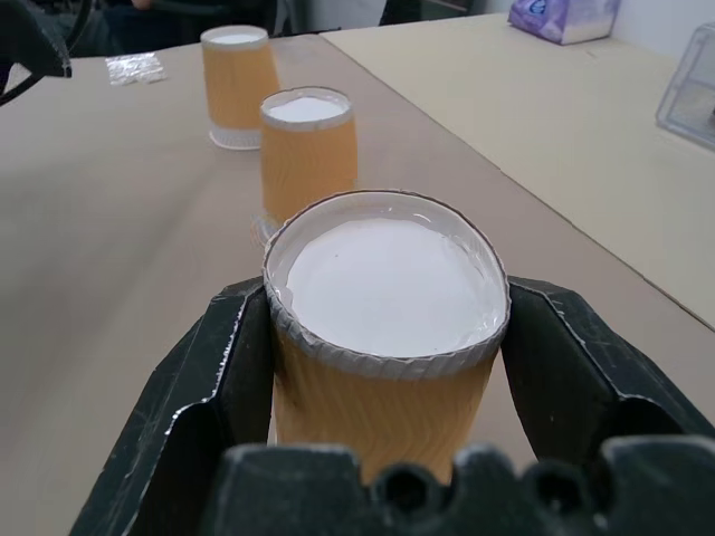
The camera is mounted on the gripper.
distance from camera to point 378,93: 50.4 centimeters
point 314,137 depth from viewpoint: 24.3 centimeters
point 310,163 distance to camera: 25.0 centimeters
distance from camera to point 515,296: 9.2 centimeters
